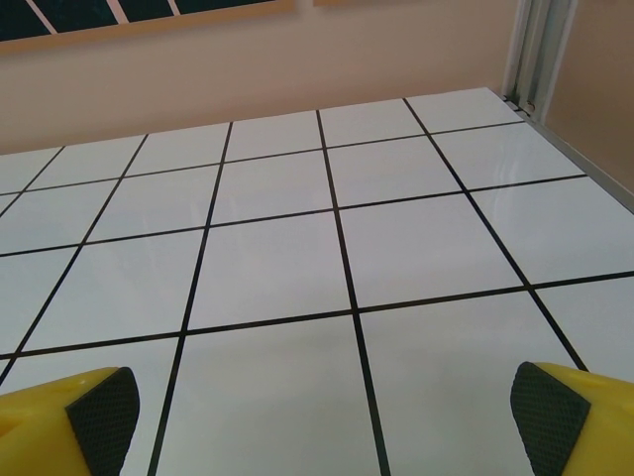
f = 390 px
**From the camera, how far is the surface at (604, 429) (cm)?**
approximately 6.4 cm

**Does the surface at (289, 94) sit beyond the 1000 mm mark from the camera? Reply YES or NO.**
NO

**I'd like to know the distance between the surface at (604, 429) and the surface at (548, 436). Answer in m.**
approximately 0.018 m

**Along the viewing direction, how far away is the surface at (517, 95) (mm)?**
approximately 452 mm

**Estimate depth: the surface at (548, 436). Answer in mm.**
approximately 80 mm

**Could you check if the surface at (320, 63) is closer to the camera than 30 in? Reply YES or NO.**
YES

